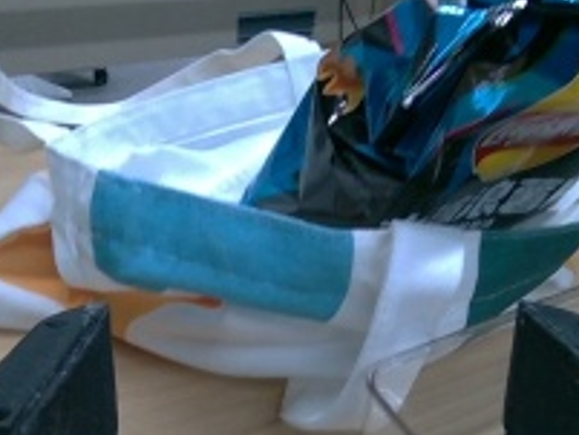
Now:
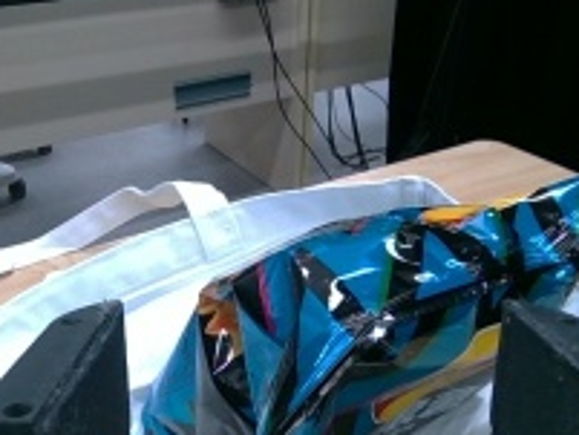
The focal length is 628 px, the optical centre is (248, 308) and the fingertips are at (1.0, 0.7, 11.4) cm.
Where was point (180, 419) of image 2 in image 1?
[284, 187]
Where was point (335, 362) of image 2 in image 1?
[471, 34]
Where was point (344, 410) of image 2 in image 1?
[454, 129]
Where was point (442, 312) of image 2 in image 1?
[557, 31]
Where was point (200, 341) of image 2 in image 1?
[315, 107]
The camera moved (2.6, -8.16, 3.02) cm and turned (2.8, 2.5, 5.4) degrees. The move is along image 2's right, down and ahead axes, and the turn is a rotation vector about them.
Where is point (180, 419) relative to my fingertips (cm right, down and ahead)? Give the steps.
Same point in image 1: (284, 187)
Lens distortion: small
Without the rotation = (284, 187) rotated by (-2.8, -2.5, -5.4) degrees = (246, 217)
Disparity in y = 217 - 419 = -202 px
Pixels from centre = 217 - 308 = -91 px
Depth = (focal length * move down - pixels from centre * move ahead) / disparity = (628 * (-8.16) - (-91) * 3.02) / (-202) = (-5124.48 - (-274.82)) / (-202) = -4849.66 / (-202) = 24.0 cm
Right of the camera = (x - centre x) * depth / focal length = (180 - 248) * 24.0 / 628 = -2.6 cm
Down from the camera = (y - centre y) * depth / focal length = (419 - 308) * 24.0 / 628 = 4.2 cm
From the fingertips = (right, down, depth) - fingertips = (-2.6, 4.2, 24.0) - (1.0, 0.7, 11.4) = (-3.6, 3.5, 12.6) cm
Is that point where the fingertips would close? no
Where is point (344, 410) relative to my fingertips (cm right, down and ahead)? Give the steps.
Same point in image 1: (454, 129)
Lens distortion: small
Without the rotation = (454, 129) rotated by (-2.8, -2.5, -5.4) degrees = (406, 147)
Disparity in y = 147 - 410 = -263 px
Pixels from centre = 147 - 308 = -161 px
Depth = (focal length * move down - pixels from centre * move ahead) / disparity = (628 * (-8.16) - (-161) * 3.02) / (-263) = (-5124.48 - (-486.22)) / (-263) = -4638.26 / (-263) = 17.6 cm
Right of the camera = (x - centre x) * depth / focal length = (344 - 248) * 17.6 / 628 = 2.7 cm
Down from the camera = (y - centre y) * depth / focal length = (410 - 308) * 17.6 / 628 = 2.9 cm
From the fingertips = (right, down, depth) - fingertips = (2.7, 2.9, 17.6) - (1.0, 0.7, 11.4) = (1.7, 2.2, 6.2) cm
Is that point where the fingertips would close? no
